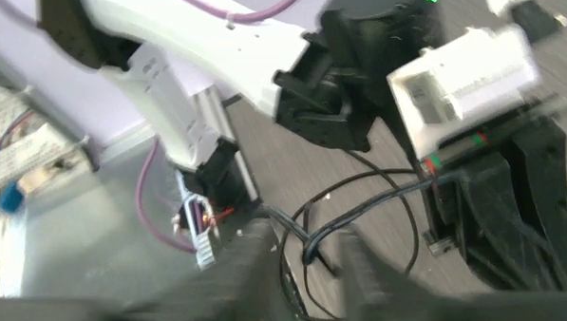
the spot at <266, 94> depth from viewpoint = 32.3 cm
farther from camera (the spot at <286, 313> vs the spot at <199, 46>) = the spot at <286, 313>
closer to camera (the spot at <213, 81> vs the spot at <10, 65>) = the spot at <10, 65>
